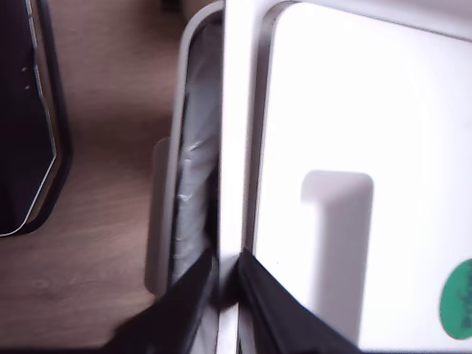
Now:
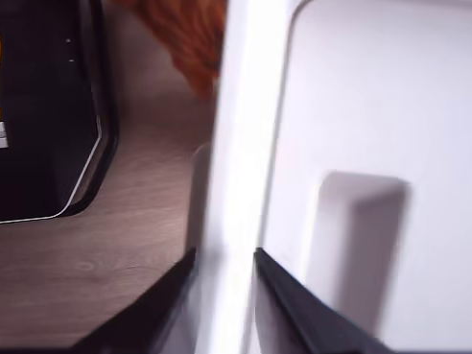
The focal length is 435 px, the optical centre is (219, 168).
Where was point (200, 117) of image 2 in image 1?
[148, 137]
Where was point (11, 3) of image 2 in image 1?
out of view
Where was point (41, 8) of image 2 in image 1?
out of view
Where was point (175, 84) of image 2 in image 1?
[124, 108]
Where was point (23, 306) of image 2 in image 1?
out of view
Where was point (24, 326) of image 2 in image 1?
out of view
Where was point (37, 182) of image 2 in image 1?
out of view
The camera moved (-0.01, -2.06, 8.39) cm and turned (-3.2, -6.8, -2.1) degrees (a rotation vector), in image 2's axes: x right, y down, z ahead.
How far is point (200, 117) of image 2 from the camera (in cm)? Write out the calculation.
Match in image 1: (148, 137)
Lens distortion: small
With the camera's turn undone = (148, 137) rotated by (3.2, 6.8, 2.1) degrees = (202, 111)
Shift in y = 111 - 117 = -6 px, too small to triangulate
Estimated depth: about 80.7 cm
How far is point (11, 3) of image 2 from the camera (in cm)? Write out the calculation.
Match in image 1: out of view, so can't triangulate
Estimated depth: about 63.8 cm
